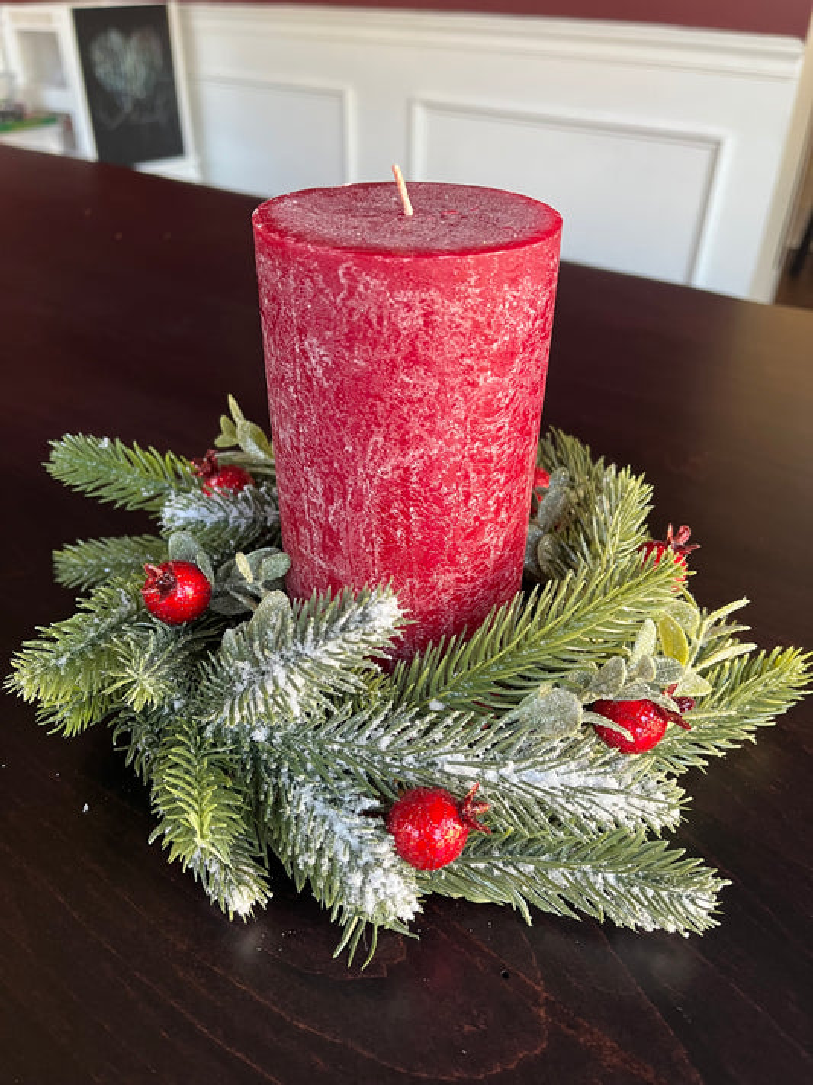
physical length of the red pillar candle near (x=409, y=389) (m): 0.13
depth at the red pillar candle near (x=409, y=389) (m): 0.35
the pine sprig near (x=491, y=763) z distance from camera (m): 0.37
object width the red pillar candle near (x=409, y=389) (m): 0.07
